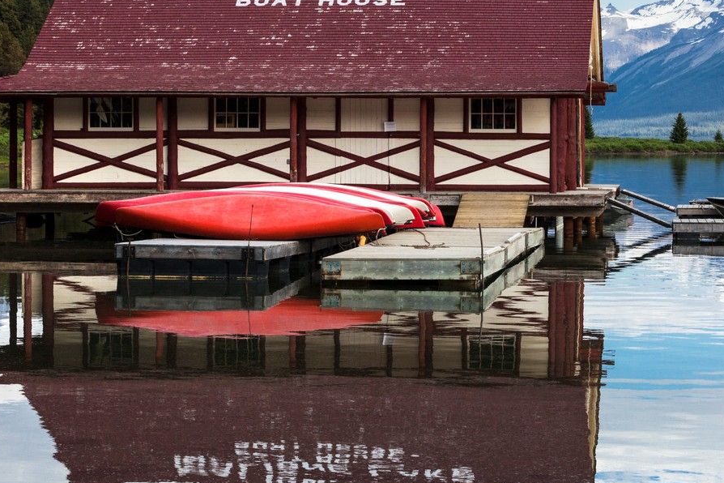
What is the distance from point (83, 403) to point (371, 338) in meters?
3.80

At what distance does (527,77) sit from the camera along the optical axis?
28090 mm

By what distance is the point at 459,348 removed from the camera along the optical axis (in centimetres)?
1275

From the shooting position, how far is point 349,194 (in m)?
23.0

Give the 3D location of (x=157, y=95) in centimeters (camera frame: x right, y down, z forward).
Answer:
(-391, -280, 2811)

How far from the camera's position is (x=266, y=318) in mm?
15146

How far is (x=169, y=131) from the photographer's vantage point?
2960 cm

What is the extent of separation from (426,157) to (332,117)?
2.14 m

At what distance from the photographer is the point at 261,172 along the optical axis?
29.4m

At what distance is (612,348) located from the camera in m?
12.9

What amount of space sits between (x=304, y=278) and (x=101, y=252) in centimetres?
660

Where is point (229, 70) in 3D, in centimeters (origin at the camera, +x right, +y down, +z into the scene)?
(-265, -343, 2937)

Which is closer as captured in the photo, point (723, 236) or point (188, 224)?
point (188, 224)

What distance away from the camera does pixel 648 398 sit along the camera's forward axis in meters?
10.4

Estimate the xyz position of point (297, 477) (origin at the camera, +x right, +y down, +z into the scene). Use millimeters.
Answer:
(-354, 1298, 8083)

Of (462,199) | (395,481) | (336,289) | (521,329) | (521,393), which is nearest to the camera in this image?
(395,481)

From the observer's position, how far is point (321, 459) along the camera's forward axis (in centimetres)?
847

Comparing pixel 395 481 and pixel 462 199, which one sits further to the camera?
pixel 462 199

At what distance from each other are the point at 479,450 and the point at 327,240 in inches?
591

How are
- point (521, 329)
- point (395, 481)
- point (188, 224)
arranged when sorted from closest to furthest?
point (395, 481), point (521, 329), point (188, 224)

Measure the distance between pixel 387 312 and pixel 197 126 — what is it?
14.9m

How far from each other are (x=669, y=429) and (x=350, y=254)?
936 centimetres

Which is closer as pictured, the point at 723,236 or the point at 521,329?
the point at 521,329
